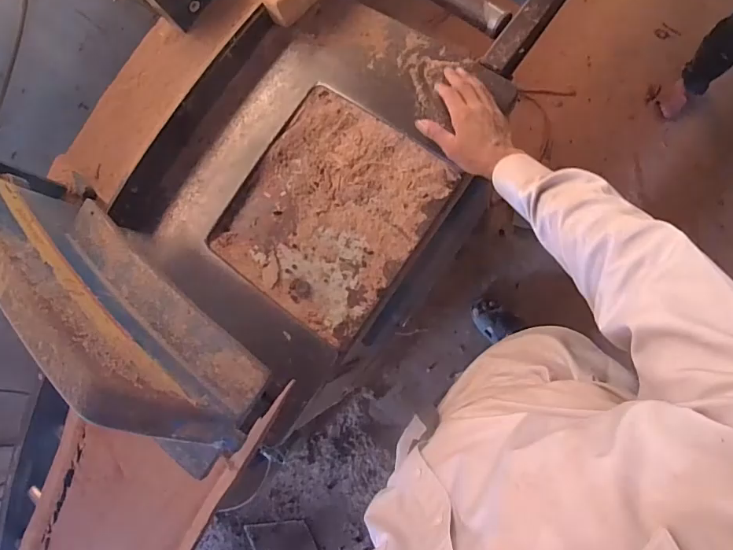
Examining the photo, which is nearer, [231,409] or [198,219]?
[231,409]

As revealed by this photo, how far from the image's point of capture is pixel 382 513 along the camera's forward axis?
45.3 cm

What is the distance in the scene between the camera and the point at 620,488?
0.702 feet

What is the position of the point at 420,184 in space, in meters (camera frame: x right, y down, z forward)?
(0.077, -0.129, 0.682)

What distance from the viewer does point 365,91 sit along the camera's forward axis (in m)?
0.70

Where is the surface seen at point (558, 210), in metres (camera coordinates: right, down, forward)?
(0.200, -0.066, 0.474)

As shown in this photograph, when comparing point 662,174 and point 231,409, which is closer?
point 231,409

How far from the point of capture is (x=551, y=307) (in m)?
1.42

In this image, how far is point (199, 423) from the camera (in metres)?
0.49

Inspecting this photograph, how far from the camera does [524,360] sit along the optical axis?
1.913 feet

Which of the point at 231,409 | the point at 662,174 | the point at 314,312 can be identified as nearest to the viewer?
the point at 231,409

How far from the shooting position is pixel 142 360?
1.591 feet

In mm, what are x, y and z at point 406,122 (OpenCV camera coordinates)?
(56, -222, 681)

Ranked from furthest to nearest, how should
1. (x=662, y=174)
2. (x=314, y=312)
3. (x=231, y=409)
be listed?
(x=662, y=174)
(x=314, y=312)
(x=231, y=409)

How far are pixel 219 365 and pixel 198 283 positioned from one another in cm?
21.3

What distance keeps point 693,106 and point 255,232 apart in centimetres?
165.6

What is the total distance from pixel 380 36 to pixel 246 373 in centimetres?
54.1

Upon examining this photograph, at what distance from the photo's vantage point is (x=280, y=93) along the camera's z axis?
0.73m

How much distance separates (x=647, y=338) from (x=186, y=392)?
45.3 cm

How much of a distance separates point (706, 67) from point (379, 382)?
155.6cm

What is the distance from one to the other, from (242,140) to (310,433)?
3.790ft

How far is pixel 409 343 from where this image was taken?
1529 millimetres
